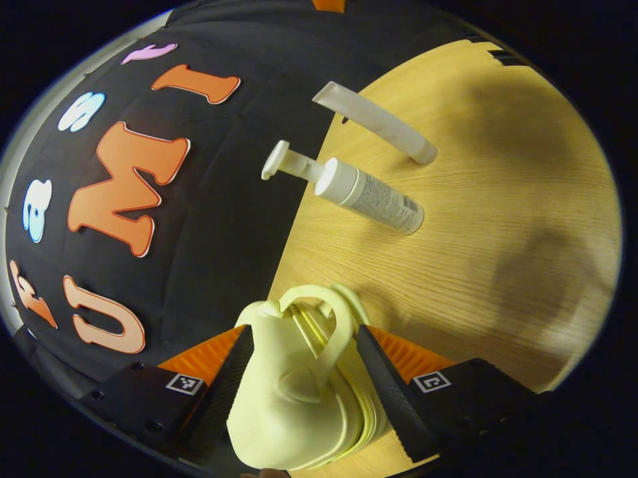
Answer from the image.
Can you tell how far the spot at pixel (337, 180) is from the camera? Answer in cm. 16.6 centimeters from the camera.
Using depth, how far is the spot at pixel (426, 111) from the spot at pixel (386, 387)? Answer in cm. Straight line: 34.4 centimeters.
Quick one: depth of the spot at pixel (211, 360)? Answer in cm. Looks like 8.2 centimeters.
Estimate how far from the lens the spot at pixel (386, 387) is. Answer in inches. 3.0 inches.
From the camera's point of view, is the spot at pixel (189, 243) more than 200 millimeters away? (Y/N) Y.
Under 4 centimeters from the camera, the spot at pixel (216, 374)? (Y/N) N.
